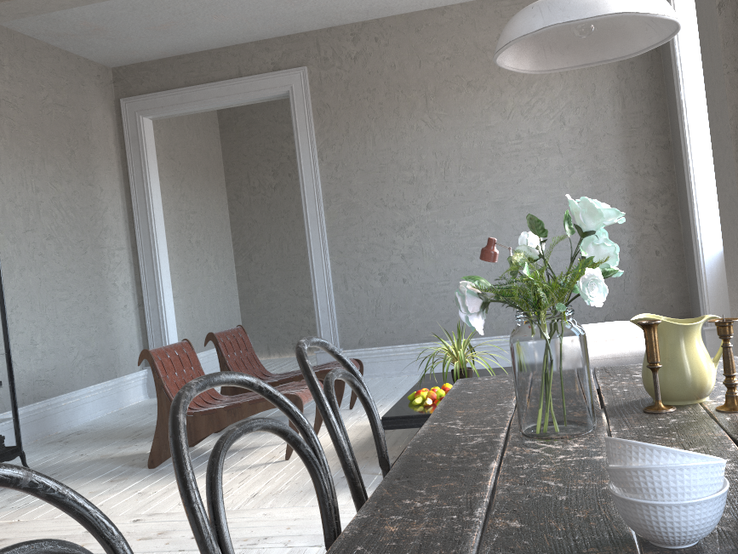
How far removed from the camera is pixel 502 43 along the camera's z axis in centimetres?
148

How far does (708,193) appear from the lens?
5451mm

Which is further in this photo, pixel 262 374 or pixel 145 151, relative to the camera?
pixel 145 151

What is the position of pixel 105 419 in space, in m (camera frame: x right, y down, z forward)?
(-2.26, 1.22, 6.62)

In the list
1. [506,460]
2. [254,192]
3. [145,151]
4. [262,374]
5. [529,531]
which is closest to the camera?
[529,531]

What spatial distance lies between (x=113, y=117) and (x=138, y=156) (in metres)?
0.46

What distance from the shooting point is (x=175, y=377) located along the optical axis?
15.3 ft

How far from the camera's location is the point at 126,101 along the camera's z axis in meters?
7.53

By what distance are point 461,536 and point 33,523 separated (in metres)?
3.44

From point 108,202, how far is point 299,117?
6.56 ft

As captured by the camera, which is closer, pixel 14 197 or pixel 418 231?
pixel 14 197

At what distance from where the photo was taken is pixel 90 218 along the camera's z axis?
7.00m

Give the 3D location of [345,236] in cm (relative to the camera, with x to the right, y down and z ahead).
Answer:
(-22, -38, 706)

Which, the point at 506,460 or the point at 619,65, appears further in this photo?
the point at 619,65

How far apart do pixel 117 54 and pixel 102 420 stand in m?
3.38

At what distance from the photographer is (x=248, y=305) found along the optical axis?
9864 millimetres

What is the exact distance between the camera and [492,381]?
191 cm

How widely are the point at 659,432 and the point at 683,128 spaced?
4872mm

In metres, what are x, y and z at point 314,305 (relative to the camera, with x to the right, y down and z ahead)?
(-0.51, 0.26, 7.14)

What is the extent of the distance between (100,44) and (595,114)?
4.44m

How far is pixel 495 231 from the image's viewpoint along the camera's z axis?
671 cm

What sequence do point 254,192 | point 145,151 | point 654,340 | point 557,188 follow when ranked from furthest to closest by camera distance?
point 254,192 → point 145,151 → point 557,188 → point 654,340

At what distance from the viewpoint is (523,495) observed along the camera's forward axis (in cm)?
101
